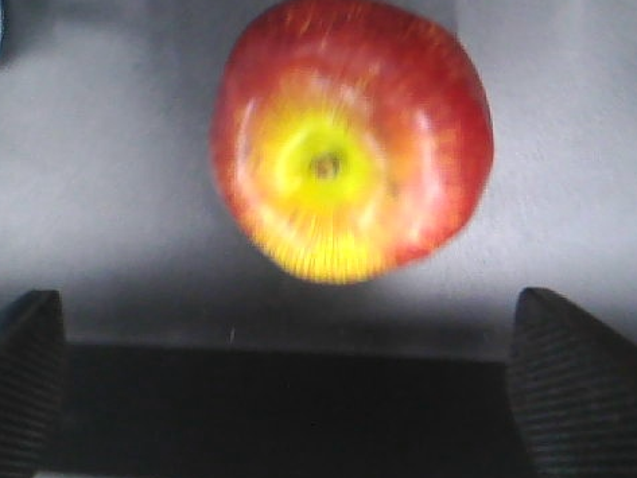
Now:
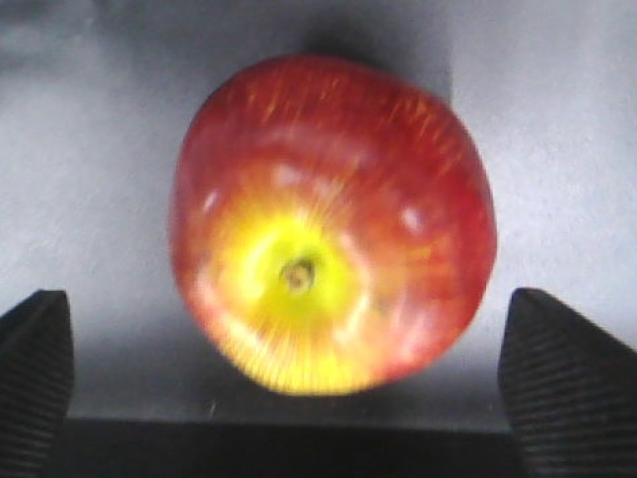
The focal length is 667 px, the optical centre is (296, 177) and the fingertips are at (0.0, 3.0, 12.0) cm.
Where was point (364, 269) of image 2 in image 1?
[380, 160]
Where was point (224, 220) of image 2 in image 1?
[264, 116]
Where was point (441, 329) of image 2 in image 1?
[445, 214]
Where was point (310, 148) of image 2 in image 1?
[338, 57]
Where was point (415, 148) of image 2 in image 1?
[426, 59]
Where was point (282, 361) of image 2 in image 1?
[307, 244]
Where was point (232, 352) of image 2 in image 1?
[264, 239]
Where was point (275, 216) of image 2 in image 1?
[307, 113]
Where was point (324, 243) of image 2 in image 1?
[347, 139]
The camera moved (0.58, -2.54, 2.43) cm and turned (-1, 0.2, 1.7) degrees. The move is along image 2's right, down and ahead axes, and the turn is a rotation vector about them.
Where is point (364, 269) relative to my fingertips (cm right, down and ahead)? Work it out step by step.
Match in image 1: (380, 160)
Lens distortion: small
With the camera's turn undone = (380, 160) rotated by (1, -0.2, -1.7) degrees = (377, 146)
Parallax in y = 146 - 269 = -123 px
Pixels from centre = 146 - 177 = -31 px
Depth = (focal length × move down - pixels from centre × move ahead) / parallax = (667 × (-2.54) - (-31) × 2.43) / (-123) = (-1694.18 - (-75.33)) / (-123) = -1618.85 / (-123) = 13.2 cm
Right of the camera = (x - centre x) × depth / focal length = (364 - 296) × 13.2 / 667 = 1.3 cm
Down from the camera = (y - centre y) × depth / focal length = (269 - 177) × 13.2 / 667 = 1.8 cm
From the fingertips = (right, down, depth) - fingertips = (1.3, 1.8, 13.2) - (0.0, 3.0, 12.0) = (1.3, -1.2, 1.2) cm
Would closing now pinch that exact spot? maybe
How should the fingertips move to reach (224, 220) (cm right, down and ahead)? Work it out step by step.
Match in image 1: (264, 116)
Lens distortion: small
With the camera's turn undone = (264, 116) rotated by (1, -0.2, -1.7) degrees = (260, 105)
Parallax in y = 105 - 220 = -115 px
Pixels from centre = 105 - 177 = -72 px
Depth = (focal length × move down - pixels from centre × move ahead) / parallax = (667 × (-2.54) - (-72) × 2.43) / (-115) = (-1694.18 - (-174.96)) / (-115) = -1519.22 / (-115) = 13.2 cm
Right of the camera = (x - centre x) × depth / focal length = (224 - 296) × 13.2 / 667 = -1.4 cm
Down from the camera = (y - centre y) × depth / focal length = (220 - 177) × 13.2 / 667 = 0.9 cm
From the fingertips = (right, down, depth) - fingertips = (-1.4, 0.9, 13.2) - (0.0, 3.0, 12.0) = (-1.4, -2.1, 1.2) cm
Would closing now pinch that exact spot? no
